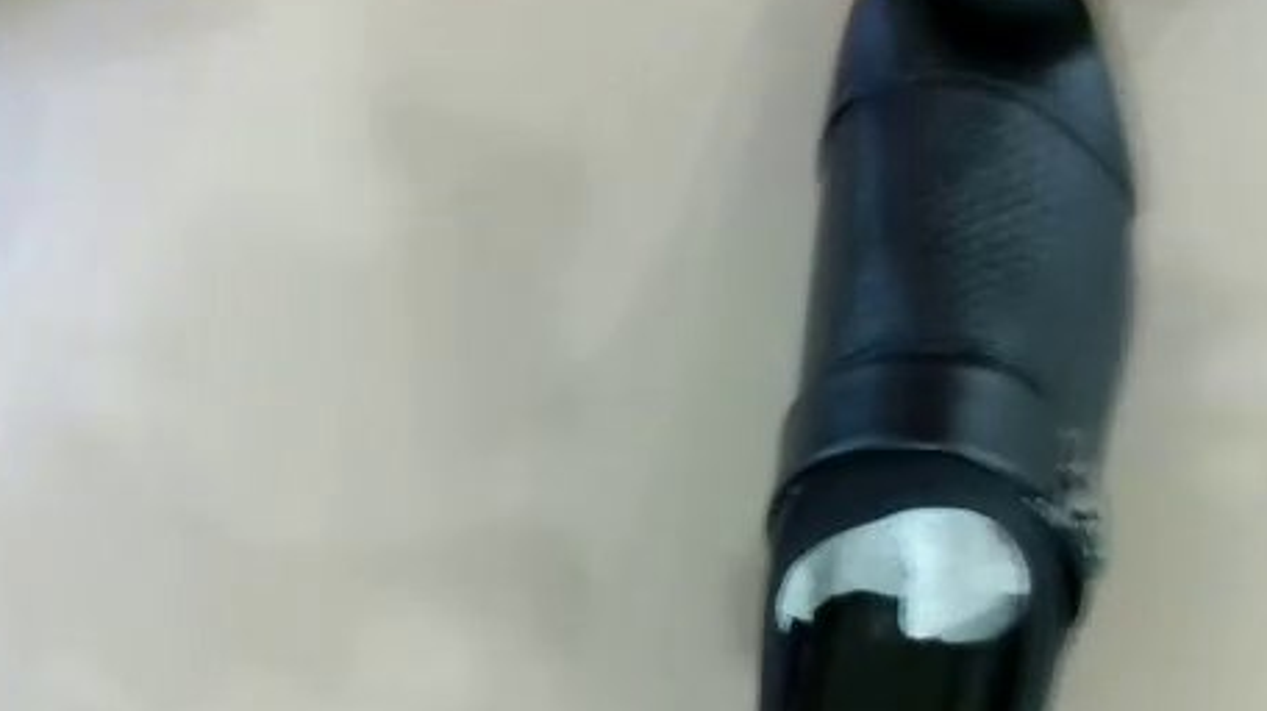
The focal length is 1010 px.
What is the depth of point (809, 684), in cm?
20.6
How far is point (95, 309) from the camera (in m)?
0.354
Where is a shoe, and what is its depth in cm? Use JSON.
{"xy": [932, 512], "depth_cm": 19.4}
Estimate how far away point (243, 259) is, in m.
0.332
